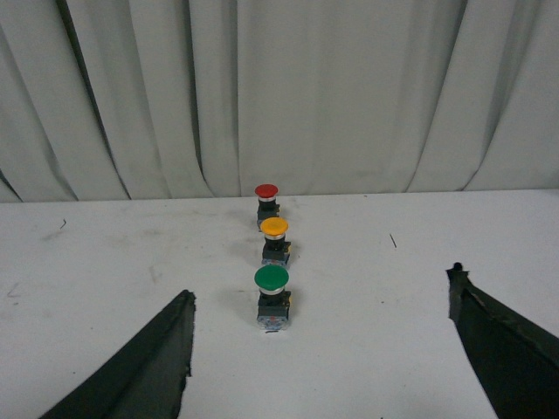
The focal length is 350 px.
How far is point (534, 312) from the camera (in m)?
0.430
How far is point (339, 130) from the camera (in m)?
0.617
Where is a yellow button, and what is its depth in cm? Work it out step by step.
Position in the image: (274, 226)
Edge pixels: (260, 226), (287, 226)
Size in pixels = 287 - 260 = 27 px
Actual size: about 3.8 cm
Depth = focal length * actual size / size in pixels = 350 * 3.8 / 27 = 49.3 cm
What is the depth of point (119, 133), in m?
0.620
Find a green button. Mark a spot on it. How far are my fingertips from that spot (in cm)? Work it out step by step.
Where the fingertips would meet: at (307, 291), depth: about 10.0 cm
Green button: at (271, 277), depth: about 38.8 cm
Ahead = object depth - fingertip depth = 38.8 - 10.0 = 28.8 cm
Right of the fingertips: about -1.8 cm
Down from the fingertips: about 4.8 cm
Total distance = sqrt(ahead^2 + right^2 + down^2) = sqrt(28.8^2 + (-1.8)^2 + 4.8^2) = 29.3 cm
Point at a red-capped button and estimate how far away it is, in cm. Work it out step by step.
Position in the image: (266, 191)
Edge pixels: (255, 191), (277, 191)
Size in pixels = 277 - 255 = 22 px
Actual size: about 3.6 cm
Depth = focal length * actual size / size in pixels = 350 * 3.6 / 22 = 57.3 cm
